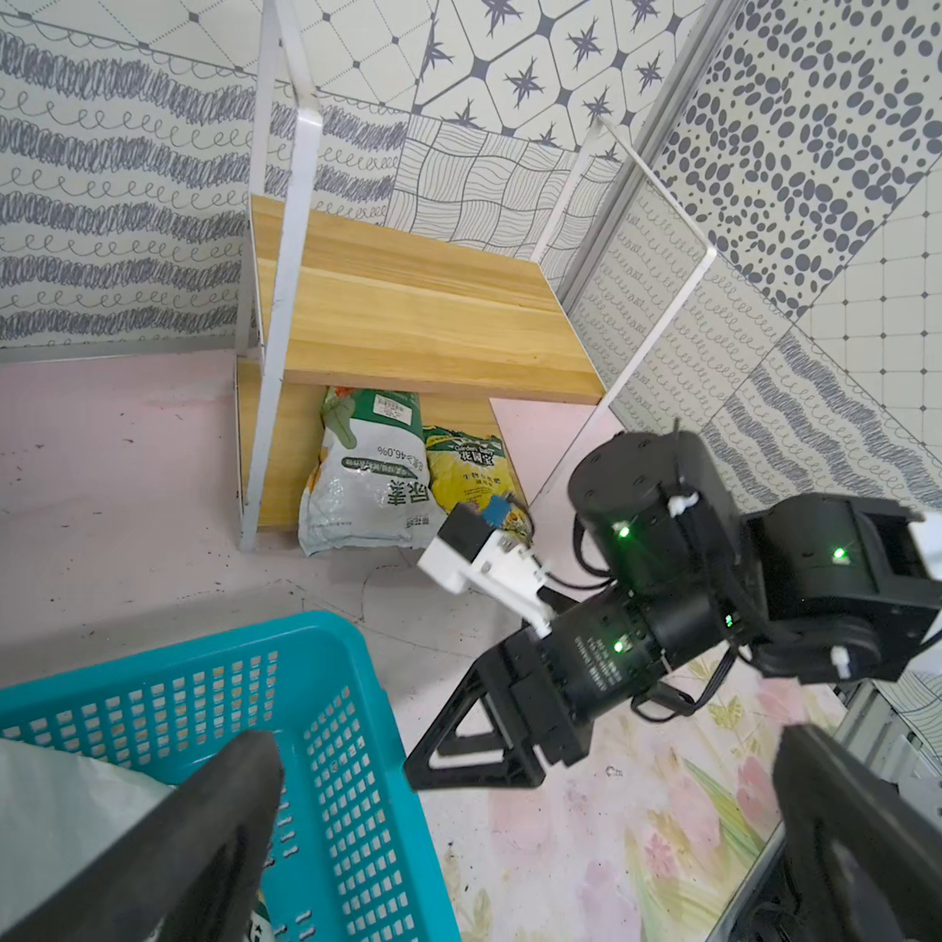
I need the approach-axis distance from the fingertips to the white fertilizer bag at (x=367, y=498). No need to be exact.
Answer: 0.35 m
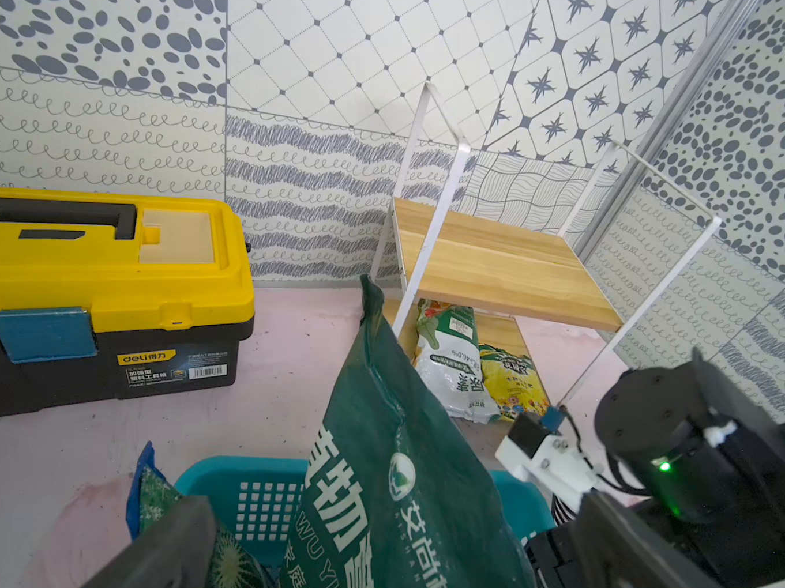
I need the approach-axis distance from the fingertips to the yellow-and-black toolbox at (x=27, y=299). No need to be exact.
Answer: 0.24 m
